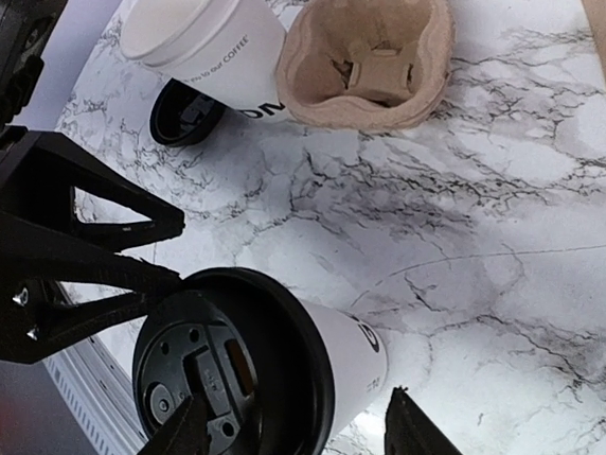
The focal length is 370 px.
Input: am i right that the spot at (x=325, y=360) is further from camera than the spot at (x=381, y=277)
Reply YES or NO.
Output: NO
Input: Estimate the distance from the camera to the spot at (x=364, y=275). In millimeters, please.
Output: 220 mm
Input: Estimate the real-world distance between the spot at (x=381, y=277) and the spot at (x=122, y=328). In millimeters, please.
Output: 257 mm
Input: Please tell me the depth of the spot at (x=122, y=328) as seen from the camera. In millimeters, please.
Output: 320 mm
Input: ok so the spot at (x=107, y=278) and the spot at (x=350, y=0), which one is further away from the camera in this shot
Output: The spot at (x=350, y=0)
